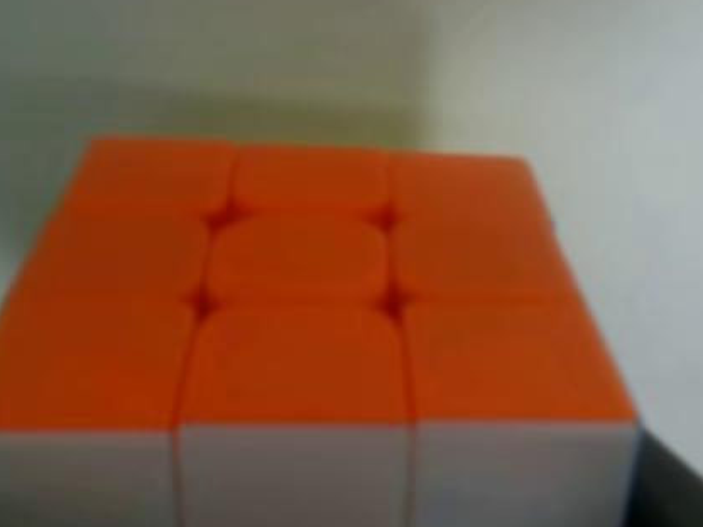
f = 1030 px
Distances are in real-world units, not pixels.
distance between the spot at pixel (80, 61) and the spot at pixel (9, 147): 1.8 cm
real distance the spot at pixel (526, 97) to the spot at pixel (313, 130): 3.1 cm
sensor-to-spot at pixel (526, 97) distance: 15.0 cm
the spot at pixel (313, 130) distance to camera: 15.3 cm
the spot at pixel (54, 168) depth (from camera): 15.6 cm
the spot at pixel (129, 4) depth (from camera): 14.4 cm
